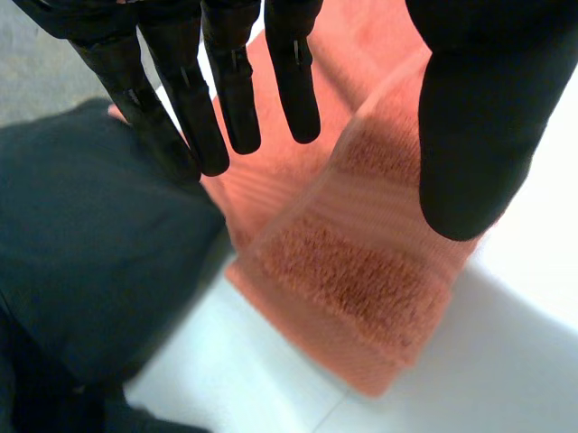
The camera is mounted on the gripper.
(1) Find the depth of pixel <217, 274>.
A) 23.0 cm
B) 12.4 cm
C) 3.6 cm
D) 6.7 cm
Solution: A
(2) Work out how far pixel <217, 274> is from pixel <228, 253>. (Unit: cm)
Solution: 1.6 cm
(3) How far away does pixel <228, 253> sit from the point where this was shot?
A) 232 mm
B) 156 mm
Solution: A
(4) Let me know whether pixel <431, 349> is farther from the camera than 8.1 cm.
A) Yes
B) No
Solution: A
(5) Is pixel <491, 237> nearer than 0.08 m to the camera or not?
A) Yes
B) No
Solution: B
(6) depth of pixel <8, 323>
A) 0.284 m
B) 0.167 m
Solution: B
